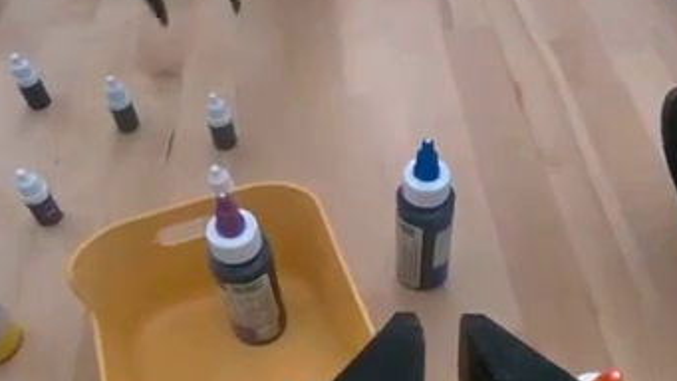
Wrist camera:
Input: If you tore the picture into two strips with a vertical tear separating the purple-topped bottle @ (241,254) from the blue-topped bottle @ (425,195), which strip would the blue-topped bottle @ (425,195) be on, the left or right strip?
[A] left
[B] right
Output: [B] right
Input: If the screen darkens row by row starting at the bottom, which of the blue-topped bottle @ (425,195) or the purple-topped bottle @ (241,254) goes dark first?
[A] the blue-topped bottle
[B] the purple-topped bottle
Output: [B] the purple-topped bottle
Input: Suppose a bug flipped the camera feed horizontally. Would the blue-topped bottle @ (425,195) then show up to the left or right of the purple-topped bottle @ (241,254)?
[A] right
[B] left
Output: [B] left
